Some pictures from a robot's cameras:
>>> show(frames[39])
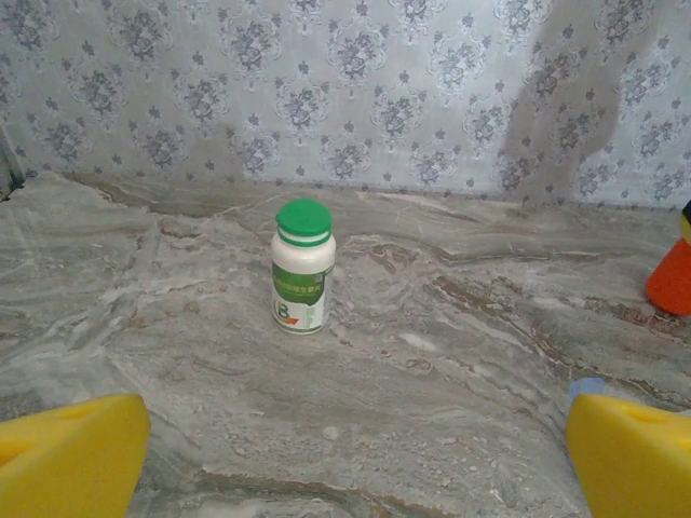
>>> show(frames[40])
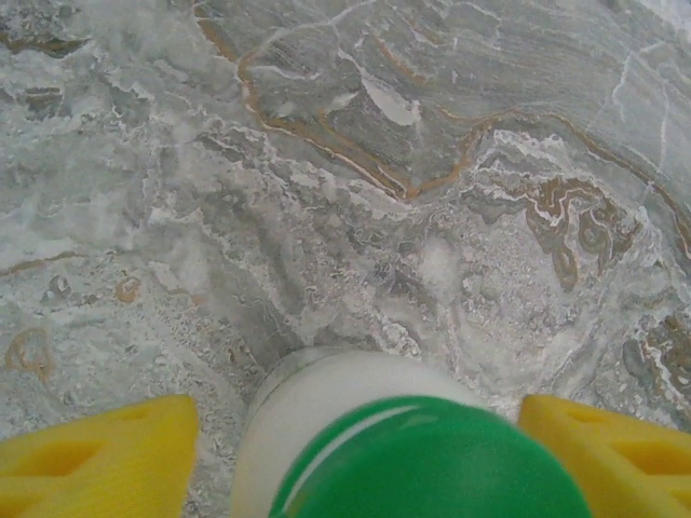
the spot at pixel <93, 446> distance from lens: 7 centimeters.
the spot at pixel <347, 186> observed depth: 16 centimeters.
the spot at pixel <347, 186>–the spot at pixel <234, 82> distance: 6 centimeters.
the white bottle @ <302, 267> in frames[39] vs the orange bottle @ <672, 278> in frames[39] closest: The white bottle.
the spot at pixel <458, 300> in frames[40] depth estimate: 16 centimeters.
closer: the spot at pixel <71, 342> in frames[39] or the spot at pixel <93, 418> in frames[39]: The spot at pixel <93, 418> in frames[39].
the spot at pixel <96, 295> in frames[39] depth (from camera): 37 centimeters.
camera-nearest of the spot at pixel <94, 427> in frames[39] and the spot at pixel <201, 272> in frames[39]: The spot at pixel <94, 427> in frames[39].
